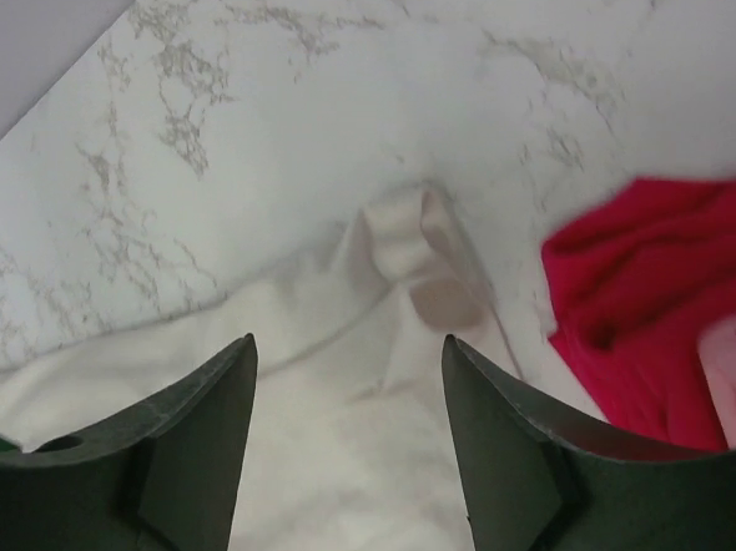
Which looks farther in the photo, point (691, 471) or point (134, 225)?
point (134, 225)

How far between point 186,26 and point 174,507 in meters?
0.323

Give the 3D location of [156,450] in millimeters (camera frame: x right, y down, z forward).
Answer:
(-33, 27, 73)

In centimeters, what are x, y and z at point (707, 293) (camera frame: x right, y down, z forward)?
(11.7, 0.6, 16.9)

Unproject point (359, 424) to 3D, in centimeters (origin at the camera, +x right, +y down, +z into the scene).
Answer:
(-0.5, 8.4, 27.3)

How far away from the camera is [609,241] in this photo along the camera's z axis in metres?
0.204

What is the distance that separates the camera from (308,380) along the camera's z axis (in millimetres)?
257

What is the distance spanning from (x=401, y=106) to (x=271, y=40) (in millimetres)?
96

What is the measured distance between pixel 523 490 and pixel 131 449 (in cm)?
6.2

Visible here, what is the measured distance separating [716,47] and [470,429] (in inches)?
7.90

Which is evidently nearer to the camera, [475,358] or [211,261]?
[475,358]

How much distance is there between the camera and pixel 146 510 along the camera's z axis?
0.230 feet

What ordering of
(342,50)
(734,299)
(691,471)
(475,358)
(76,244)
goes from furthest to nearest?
1. (76,244)
2. (342,50)
3. (734,299)
4. (475,358)
5. (691,471)

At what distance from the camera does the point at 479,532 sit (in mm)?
108

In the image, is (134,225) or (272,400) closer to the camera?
(272,400)

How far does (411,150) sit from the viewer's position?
25.9 centimetres

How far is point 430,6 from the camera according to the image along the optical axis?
0.253 m

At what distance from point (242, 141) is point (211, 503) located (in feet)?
0.799

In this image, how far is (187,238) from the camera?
0.320 m

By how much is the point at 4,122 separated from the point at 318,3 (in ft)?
0.943

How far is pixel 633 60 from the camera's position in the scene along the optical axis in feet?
0.718

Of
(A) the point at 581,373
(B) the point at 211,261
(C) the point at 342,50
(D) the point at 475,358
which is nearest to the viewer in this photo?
(D) the point at 475,358

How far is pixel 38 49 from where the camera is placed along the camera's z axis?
33.7 cm
